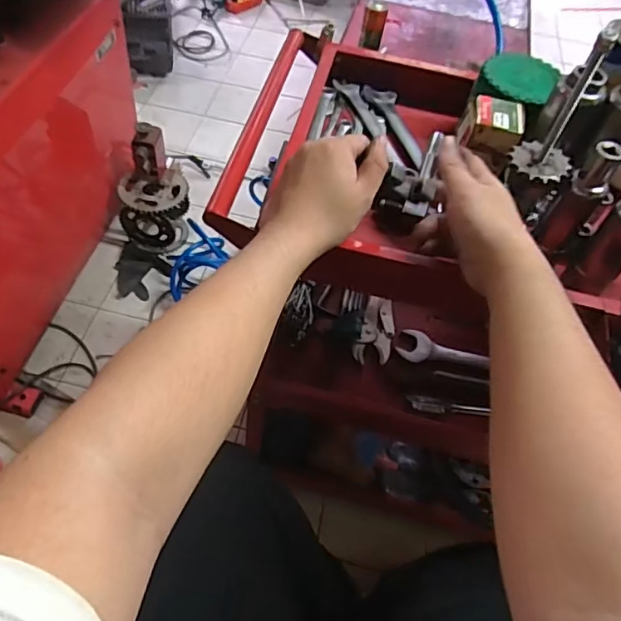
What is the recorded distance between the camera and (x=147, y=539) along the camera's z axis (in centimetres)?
25.9

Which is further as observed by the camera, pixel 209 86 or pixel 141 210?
pixel 209 86

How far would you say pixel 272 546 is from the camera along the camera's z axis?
55.1 cm

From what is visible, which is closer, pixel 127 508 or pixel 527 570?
pixel 127 508

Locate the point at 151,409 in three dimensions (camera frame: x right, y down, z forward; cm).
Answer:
(-7.8, 4.9, 26.7)

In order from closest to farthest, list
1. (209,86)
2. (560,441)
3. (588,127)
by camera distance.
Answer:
(560,441), (588,127), (209,86)

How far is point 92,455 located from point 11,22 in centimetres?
105.9

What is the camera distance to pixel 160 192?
4.516 ft

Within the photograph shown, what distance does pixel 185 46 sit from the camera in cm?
210.1

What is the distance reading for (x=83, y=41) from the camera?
1.117 m

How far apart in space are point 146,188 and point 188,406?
1206 mm

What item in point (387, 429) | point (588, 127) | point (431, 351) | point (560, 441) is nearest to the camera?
point (560, 441)

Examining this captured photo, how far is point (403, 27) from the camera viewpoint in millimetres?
2004

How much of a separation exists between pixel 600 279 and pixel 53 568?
0.546m

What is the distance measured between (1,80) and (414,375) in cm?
84.1

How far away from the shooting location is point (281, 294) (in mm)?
397

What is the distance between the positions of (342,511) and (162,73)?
1665 mm

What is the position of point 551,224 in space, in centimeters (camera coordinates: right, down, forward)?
(24.0, -8.6, 56.5)

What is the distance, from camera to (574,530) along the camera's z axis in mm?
274

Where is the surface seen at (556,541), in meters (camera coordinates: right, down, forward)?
(0.121, 0.114, 0.280)

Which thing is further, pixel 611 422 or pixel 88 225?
pixel 88 225

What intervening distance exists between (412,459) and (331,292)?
14.25 inches

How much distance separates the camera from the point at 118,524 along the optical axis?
0.238m
